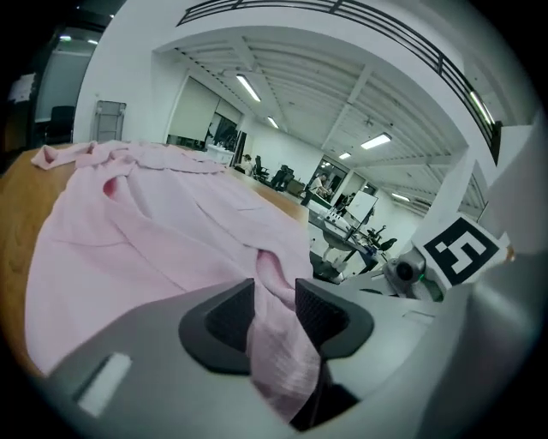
[request] Work out how far the pink robe at (155,232) is from the camera's viewpoint. [metres]
It may not be in the frame, in which case answer skip.
[reply] 0.14 meters
[request] What's the depth of pixel (337,128) in this frame (metres)?
[reply] 2.99 meters
[request] the depth at pixel (183,109) (metres)?
[reply] 2.71 meters
